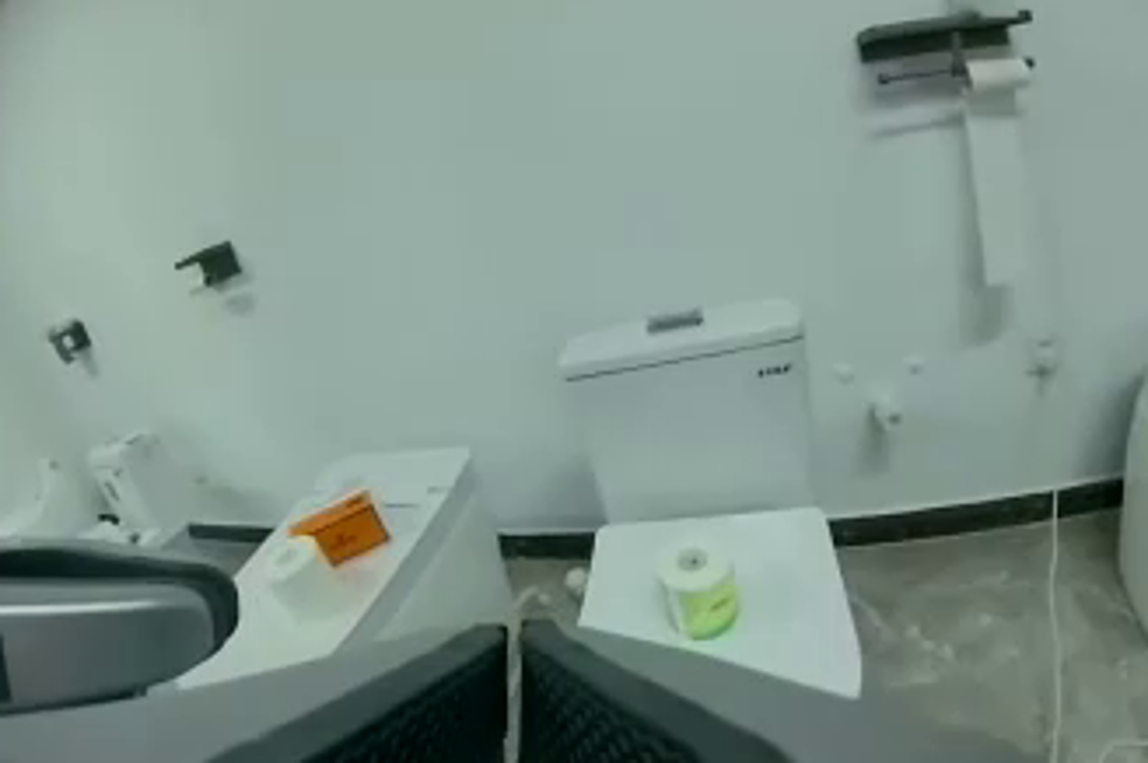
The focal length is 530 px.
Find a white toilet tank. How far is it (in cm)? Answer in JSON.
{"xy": [694, 414], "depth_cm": 77.5}
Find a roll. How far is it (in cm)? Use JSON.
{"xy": [694, 575], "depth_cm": 59.7}
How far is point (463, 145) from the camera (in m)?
1.085
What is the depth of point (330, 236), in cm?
129.7
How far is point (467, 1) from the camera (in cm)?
95.3
